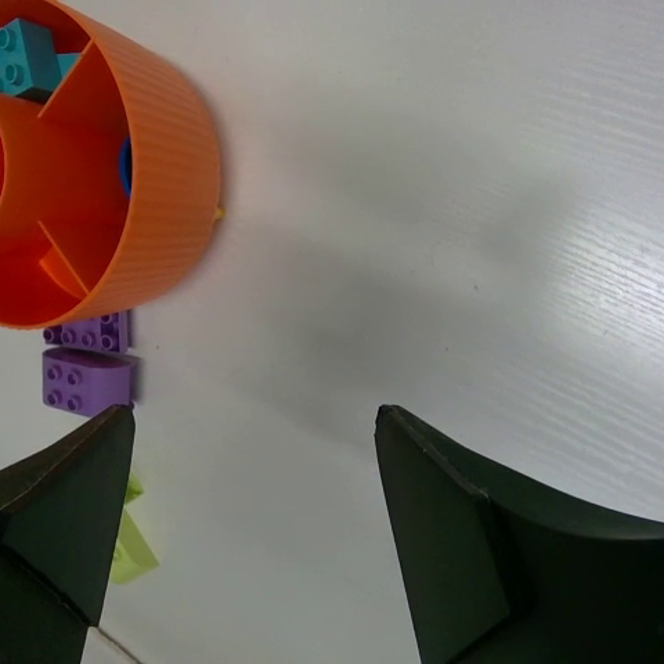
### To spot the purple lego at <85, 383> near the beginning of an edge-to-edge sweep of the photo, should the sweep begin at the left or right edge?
left

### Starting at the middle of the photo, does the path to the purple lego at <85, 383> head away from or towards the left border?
towards

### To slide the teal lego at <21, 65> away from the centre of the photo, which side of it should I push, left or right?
right

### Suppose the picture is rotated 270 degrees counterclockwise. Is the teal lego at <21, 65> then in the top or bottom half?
top

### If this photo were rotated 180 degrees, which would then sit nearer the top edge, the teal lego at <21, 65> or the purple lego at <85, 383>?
the purple lego

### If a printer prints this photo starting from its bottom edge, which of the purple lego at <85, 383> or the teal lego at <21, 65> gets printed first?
the purple lego

